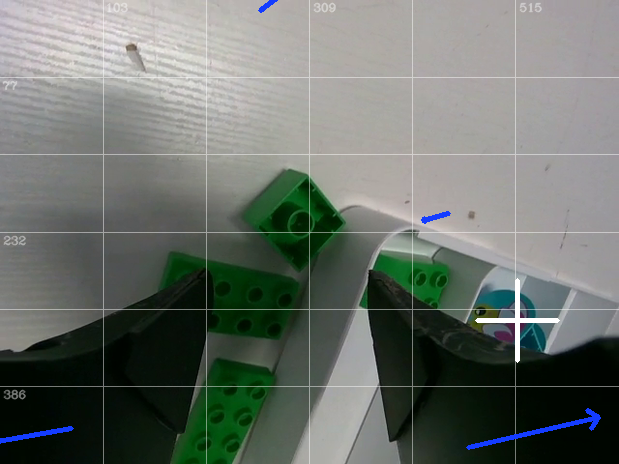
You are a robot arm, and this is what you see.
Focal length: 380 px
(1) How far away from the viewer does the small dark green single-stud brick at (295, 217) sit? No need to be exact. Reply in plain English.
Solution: Depth: 168 millimeters.
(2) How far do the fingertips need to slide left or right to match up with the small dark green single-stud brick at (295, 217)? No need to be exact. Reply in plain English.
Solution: Maybe 2 millimeters right.
